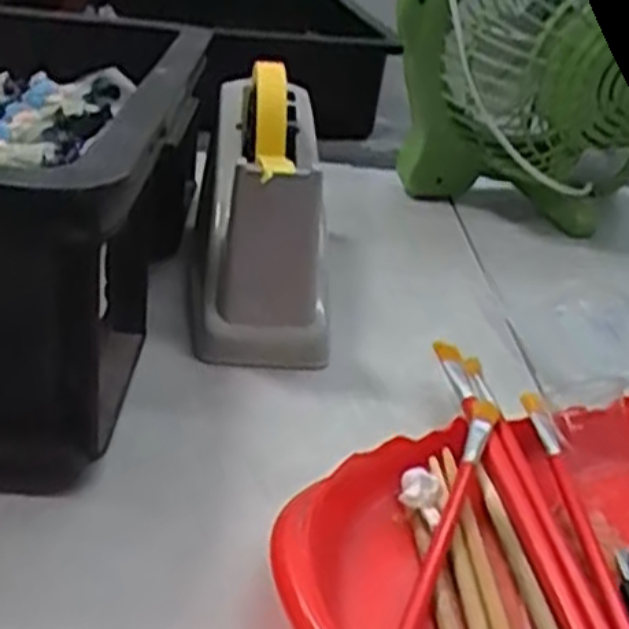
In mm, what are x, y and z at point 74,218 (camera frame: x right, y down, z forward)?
(-81, -32, 317)

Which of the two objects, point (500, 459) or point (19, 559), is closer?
point (19, 559)

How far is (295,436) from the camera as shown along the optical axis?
43.0cm

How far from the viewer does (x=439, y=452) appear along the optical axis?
1.326ft

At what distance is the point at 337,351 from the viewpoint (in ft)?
1.689

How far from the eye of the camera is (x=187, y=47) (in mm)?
601

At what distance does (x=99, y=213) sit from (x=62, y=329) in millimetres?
51

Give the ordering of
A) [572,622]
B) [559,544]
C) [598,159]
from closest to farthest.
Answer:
1. [572,622]
2. [559,544]
3. [598,159]

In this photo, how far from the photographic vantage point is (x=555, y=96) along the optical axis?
0.669 m

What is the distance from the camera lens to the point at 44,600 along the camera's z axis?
311mm

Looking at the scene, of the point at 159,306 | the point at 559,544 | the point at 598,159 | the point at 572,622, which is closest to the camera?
the point at 572,622

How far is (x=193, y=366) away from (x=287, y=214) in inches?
3.51

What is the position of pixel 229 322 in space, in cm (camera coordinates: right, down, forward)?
(-4.2, 0.4, 47.2)

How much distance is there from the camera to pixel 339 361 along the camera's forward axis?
50.6 cm

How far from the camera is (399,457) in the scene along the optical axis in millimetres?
387

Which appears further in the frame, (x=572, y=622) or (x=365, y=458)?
(x=365, y=458)

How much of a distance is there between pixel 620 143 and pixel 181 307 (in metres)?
0.347

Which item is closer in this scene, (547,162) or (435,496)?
(435,496)

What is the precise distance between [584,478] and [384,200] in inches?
20.55

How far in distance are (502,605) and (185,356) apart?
21.6cm

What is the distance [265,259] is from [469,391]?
11.7cm

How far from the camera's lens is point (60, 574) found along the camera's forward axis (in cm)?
32.3

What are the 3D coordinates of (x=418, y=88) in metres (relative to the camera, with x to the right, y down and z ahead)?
(0.077, -0.168, 0.724)
